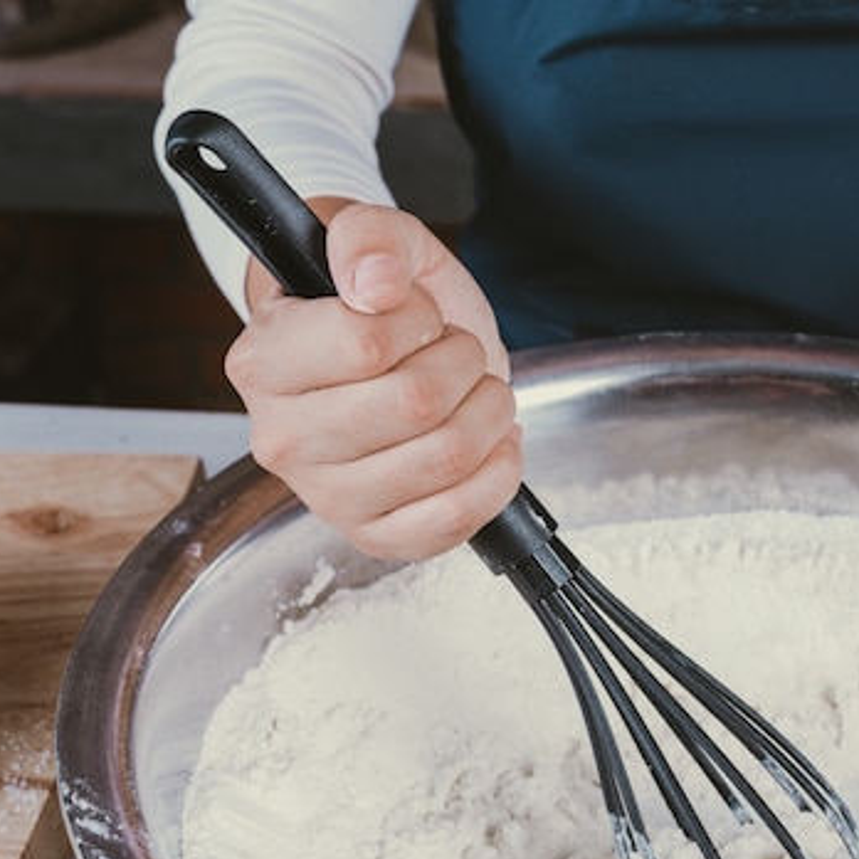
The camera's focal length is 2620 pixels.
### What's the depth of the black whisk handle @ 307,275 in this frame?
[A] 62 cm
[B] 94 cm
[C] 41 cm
A

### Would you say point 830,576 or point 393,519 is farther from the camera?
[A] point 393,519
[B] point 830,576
B

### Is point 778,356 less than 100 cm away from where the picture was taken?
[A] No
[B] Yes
B

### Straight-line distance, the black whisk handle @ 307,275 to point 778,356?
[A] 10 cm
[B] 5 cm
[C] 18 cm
C

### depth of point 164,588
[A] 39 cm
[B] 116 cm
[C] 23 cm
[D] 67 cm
D

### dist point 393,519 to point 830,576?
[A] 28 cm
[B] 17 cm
B

